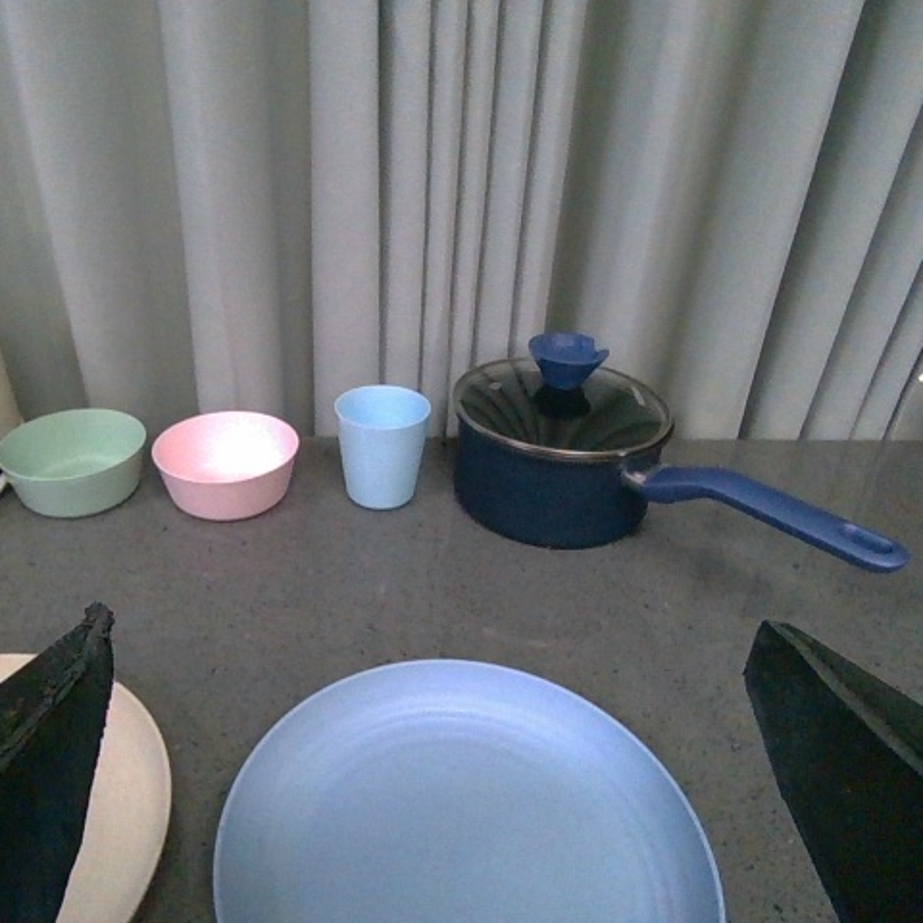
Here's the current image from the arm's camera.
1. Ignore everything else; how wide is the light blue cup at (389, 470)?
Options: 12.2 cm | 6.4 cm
6.4 cm
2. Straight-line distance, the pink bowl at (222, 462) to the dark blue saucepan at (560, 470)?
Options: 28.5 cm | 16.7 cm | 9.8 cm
28.5 cm
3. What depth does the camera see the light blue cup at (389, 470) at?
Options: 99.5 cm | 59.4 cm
59.4 cm
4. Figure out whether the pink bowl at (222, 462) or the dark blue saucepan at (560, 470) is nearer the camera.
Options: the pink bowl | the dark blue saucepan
the dark blue saucepan
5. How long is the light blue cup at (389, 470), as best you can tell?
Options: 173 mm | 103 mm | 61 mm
103 mm
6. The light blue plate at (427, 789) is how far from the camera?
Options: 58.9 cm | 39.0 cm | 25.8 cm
39.0 cm
